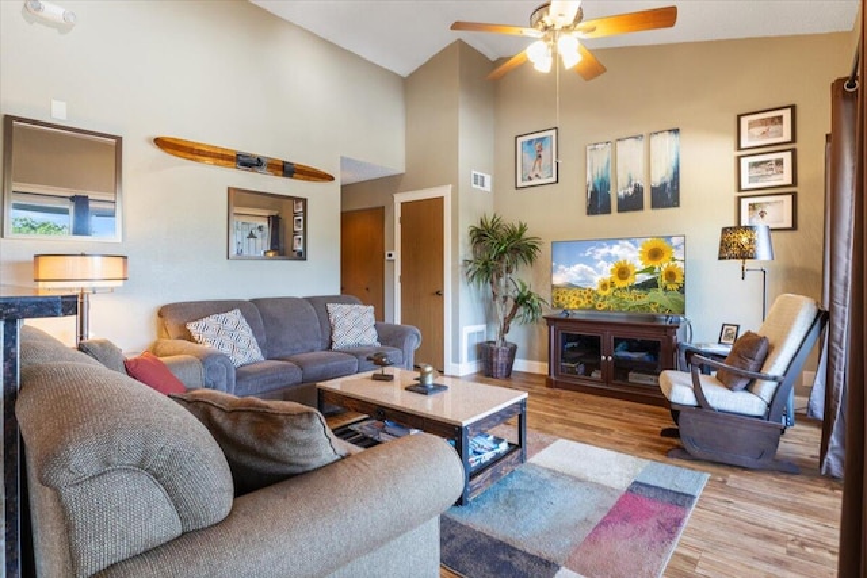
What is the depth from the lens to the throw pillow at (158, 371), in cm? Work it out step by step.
Opposite edges: (126, 358), (183, 393)
Real span across the line of sight ~ 28.9 cm
Apparent span = sqrt((183 - 126)**2 + (393 - 358)**2) = 67 px
Focal length ~ 430 px
Depth = focal length * real span / apparent span = 430 * 28.9 / 67 = 185.5 cm
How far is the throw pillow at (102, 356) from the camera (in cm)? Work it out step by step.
Opposite edges: (78, 344), (127, 373)
Real span across the line of sight ~ 23.5 cm
Apparent span = sqrt((127 - 78)**2 + (373 - 344)**2) = 57 px
Depth = focal length * real span / apparent span = 430 * 23.5 / 57 = 177.3 cm
